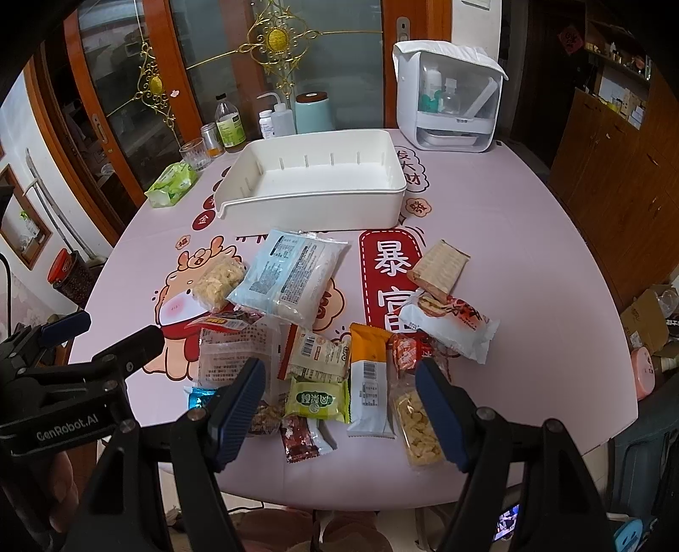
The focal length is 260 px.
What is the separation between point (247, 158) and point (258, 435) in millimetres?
515

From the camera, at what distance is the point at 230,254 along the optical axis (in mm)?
409

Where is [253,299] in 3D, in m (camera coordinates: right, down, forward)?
(-0.113, 0.009, 0.324)

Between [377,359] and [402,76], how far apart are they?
0.631 metres

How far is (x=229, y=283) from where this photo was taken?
350 mm

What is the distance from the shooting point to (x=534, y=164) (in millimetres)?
1861

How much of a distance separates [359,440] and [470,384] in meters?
0.144

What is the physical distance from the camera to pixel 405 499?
0.203 meters

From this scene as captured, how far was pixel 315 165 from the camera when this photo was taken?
1.761 feet

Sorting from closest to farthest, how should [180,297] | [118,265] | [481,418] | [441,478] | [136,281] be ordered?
[481,418] < [441,478] < [180,297] < [136,281] < [118,265]

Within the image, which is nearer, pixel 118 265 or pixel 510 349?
pixel 510 349

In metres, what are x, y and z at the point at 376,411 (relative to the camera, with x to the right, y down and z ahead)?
(0.036, 0.121, 0.241)

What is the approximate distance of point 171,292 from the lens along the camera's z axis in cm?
37.5

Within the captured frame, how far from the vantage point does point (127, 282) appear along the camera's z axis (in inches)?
15.83

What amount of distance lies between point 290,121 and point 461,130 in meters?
0.445

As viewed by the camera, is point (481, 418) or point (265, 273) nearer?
point (481, 418)

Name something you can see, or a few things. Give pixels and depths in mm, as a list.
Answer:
- green packet (316, 399): 250 mm
- wafer pack (441, 265): 331 mm
- empty white bin (314, 208): 371 mm
- large pale blue bag (293, 274): 338 mm

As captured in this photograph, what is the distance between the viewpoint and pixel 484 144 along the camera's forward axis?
0.543 meters
